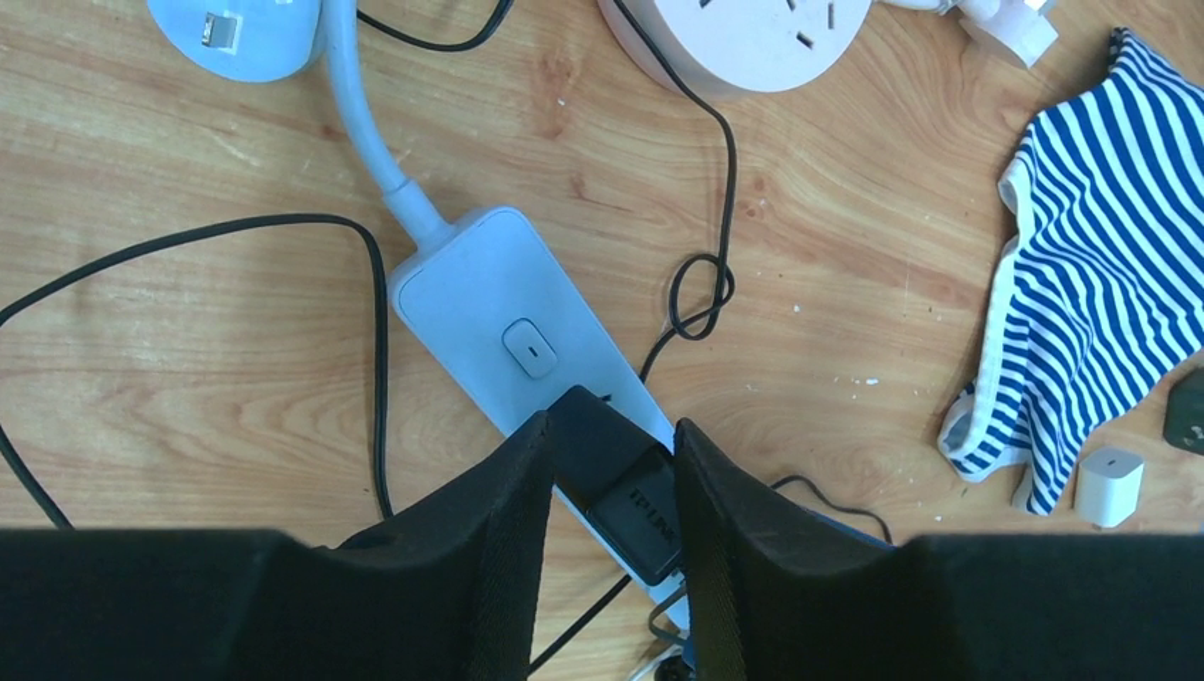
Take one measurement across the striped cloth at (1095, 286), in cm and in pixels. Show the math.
Real size: about 27.1 cm
Edges: (1041, 513), (1153, 51)
Size in pixels = sqrt((1153 - 1041)^2 + (513 - 51)^2) = 475 px
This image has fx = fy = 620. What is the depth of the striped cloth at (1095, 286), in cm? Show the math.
Distance from the camera = focal length * real size / size in pixels = 620 * 27.1 / 475 = 35.4 cm
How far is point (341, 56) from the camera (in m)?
0.142
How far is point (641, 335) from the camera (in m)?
0.230
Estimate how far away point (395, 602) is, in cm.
4.7
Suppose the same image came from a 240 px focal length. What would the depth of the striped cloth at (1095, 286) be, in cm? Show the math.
Distance from the camera = focal length * real size / size in pixels = 240 * 27.1 / 475 = 13.7 cm
